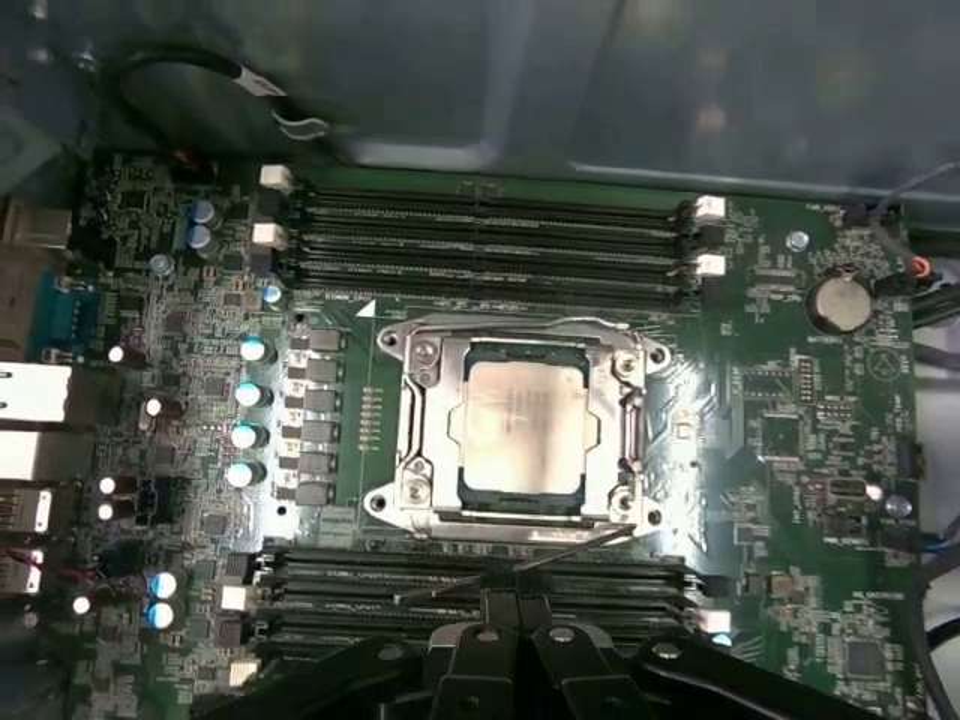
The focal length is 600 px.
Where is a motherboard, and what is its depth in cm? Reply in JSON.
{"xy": [398, 381], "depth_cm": 20.9}
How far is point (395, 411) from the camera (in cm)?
20.8
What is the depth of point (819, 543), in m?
0.21
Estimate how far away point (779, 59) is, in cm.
15.2
